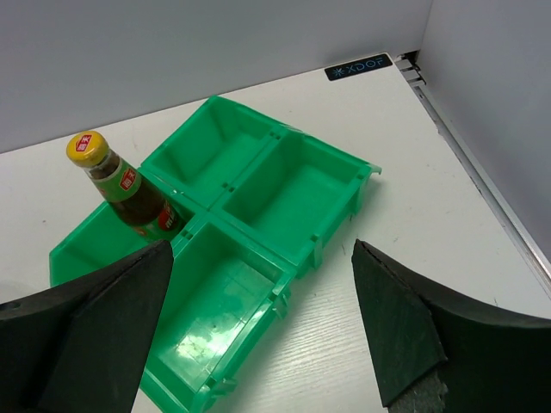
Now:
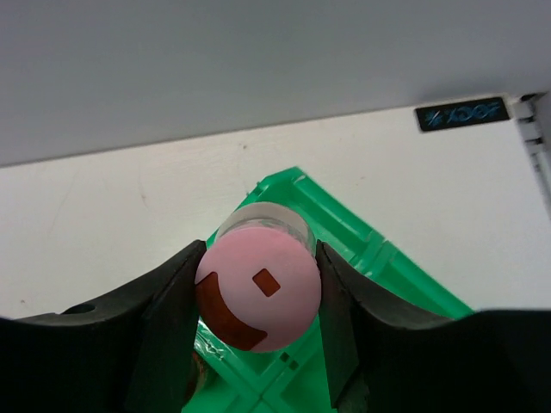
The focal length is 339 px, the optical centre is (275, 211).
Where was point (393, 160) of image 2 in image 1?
[311, 98]
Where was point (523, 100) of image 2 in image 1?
[404, 58]
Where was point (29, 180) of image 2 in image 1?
[55, 148]
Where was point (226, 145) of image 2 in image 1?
[194, 108]
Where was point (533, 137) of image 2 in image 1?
[414, 77]
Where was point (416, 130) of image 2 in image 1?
[326, 80]
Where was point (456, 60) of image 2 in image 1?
[335, 23]
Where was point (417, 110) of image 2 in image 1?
[326, 69]
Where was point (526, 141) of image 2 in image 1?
[409, 80]
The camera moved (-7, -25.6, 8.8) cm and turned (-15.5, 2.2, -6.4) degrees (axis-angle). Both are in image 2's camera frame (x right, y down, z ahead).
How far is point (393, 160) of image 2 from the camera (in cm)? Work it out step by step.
Same point in image 1: (311, 98)
Lens distortion: small
Corrected for the turn = (311, 98) rotated by (15.5, -2.2, 6.4) degrees = (322, -11)
Shift in y = -11 - 160 = -171 px
Pixels from centre = -11 - 211 = -222 px
Depth = (focal length * move down - pixels from centre * move ahead) / shift = (339 * (-25.6) - (-222) * 8.8) / (-171) = (-8678.4 - (-1953.6)) / (-171) = -6724.8 / (-171) = 39.3 cm
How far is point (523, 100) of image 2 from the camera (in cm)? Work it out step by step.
Same point in image 1: (404, 58)
Lens distortion: small
Corrected for the turn = (404, 58) rotated by (15.5, -2.2, 6.4) degrees = (435, -48)
Shift in y = -48 - 100 = -148 px
Pixels from centre = -48 - 211 = -259 px
Depth = (focal length * move down - pixels from centre * move ahead) / shift = (339 * (-25.6) - (-259) * 8.8) / (-148) = (-8678.4 - (-2279.2)) / (-148) = -6399.2 / (-148) = 43.2 cm
